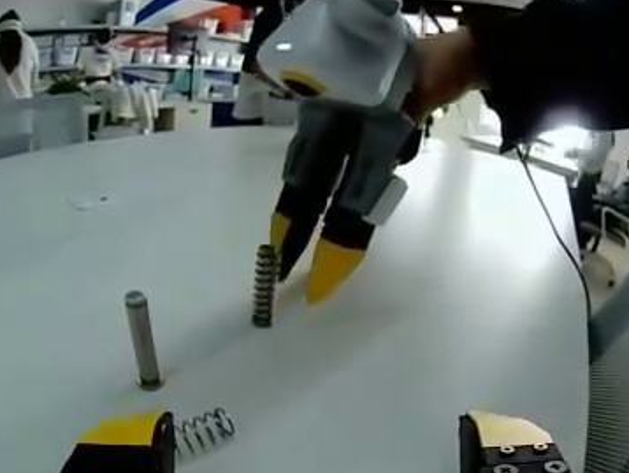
Determine whether the loose spring at pixel (204,431) or the point at (550,347) is closer to the camera.
The loose spring at pixel (204,431) is closer to the camera.
Determine whether the point at (462,171) or the point at (116,199) is closer to the camera.
The point at (116,199) is closer to the camera.
Determine whether the point at (130,227) or the point at (95,108) is closer to the camera.
The point at (130,227) is closer to the camera.
Determine whether the point at (563,201) or the point at (243,243) is closer to the camera.
The point at (243,243) is closer to the camera.
How far apart are the point at (462,171) and the loose spring at pixel (204,431) in real space, point to point, in cm? Round it.
It comes to 108 centimetres.
How far apart are the point at (130,227) and the point at (243,243) in real space, point to point, in cm? Round it.
Estimated: 14 centimetres.
